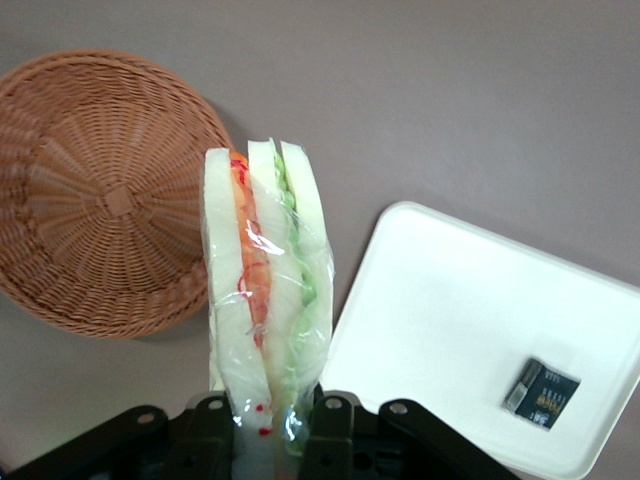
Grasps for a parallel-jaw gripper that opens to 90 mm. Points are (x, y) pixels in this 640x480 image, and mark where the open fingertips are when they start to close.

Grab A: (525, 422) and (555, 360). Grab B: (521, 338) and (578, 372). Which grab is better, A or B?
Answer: A

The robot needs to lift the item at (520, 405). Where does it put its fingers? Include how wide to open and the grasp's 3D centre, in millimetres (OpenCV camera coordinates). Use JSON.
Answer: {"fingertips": [[521, 421], [558, 361]], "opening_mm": 90, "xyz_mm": [271, 183, 482]}

